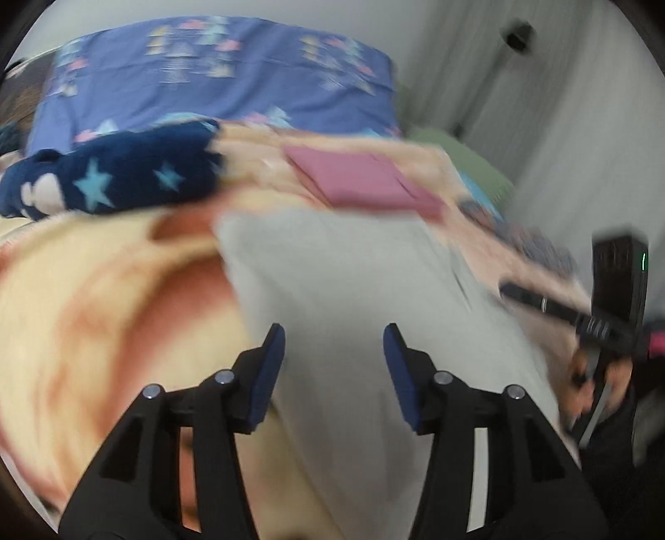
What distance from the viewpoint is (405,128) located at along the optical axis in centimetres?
123.4

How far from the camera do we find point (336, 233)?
224 mm

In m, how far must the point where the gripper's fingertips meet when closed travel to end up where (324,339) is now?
0.02

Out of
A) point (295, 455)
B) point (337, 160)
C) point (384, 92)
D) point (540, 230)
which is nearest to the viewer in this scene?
point (295, 455)

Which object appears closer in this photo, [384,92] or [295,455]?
[295,455]

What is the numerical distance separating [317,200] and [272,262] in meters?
0.14

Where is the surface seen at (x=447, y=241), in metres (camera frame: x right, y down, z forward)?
(0.144, -0.029, 0.301)

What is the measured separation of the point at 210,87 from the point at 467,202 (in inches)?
34.59

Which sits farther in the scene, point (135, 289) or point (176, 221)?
point (176, 221)

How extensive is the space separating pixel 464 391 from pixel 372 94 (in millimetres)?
1186

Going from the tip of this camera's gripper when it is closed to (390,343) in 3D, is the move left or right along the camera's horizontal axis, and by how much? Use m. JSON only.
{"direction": "right", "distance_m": 0.025}

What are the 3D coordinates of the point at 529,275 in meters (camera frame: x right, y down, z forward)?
(0.299, 0.017, 0.306)

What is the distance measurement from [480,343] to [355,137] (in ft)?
1.81

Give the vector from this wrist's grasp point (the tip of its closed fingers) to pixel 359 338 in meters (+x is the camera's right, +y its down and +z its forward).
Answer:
(0.016, 0.012, 0.024)

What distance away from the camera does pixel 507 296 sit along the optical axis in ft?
0.59

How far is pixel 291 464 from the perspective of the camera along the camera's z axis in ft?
0.34

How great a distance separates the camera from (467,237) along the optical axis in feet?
1.13

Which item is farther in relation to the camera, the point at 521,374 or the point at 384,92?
the point at 384,92

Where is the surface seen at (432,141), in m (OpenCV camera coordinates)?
(0.460, -0.564, 1.022)

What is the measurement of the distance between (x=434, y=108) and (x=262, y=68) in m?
0.94

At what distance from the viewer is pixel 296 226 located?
0.698 ft

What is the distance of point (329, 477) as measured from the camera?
95 mm

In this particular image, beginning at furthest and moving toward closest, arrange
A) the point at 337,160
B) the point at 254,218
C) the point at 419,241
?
the point at 337,160 > the point at 419,241 > the point at 254,218

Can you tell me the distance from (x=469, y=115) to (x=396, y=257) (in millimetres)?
1235

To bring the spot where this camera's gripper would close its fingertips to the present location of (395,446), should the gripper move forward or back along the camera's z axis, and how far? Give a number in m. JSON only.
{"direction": "back", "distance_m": 0.022}

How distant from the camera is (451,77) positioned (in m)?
0.98

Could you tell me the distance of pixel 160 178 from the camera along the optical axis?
0.20 metres
